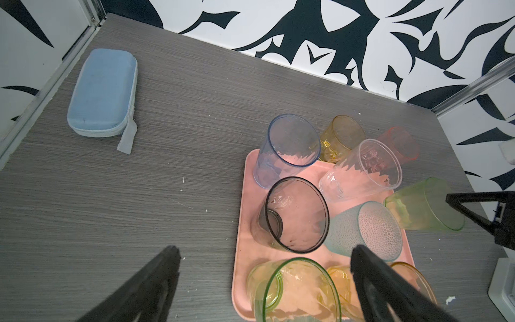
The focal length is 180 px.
1. What is the two-direction offset between the gripper axis and the blue case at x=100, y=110, in cm? Reply in plain English.
Aligning the claw with the blue case in the gripper's frame takes 26.8 cm to the left and 1.4 cm up.
2. In order to align with the salmon-pink tray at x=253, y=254, should the arm translate left or right? Reply in plain English.
From the hand's current position, the salmon-pink tray is to the left.
3. So how far away from us is the salmon-pink tray in this picture, in cm? Reply in plain English.
Seen from the camera, the salmon-pink tray lies at a depth of 30.9 cm.
